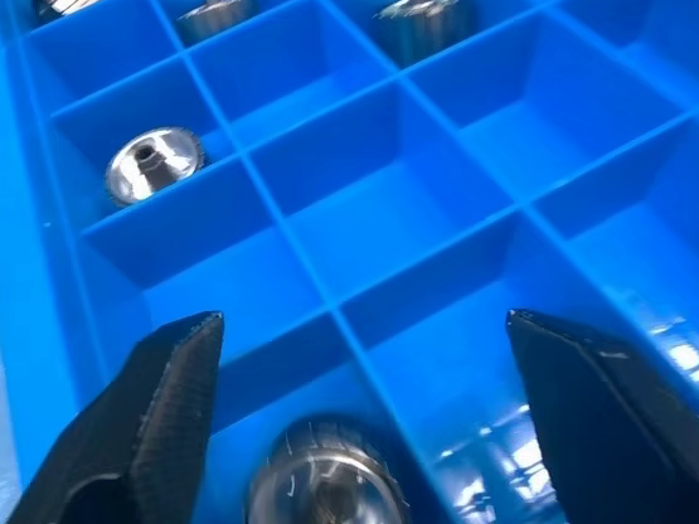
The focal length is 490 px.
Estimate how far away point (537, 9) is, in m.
0.148
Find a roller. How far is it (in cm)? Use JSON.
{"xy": [325, 506], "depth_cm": 10.0}
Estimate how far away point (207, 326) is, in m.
0.091
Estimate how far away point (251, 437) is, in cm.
13.3
